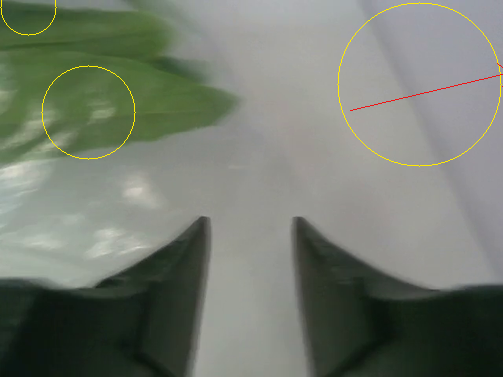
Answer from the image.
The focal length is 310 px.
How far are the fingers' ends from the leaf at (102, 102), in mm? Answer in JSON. {"result_mm": 252}
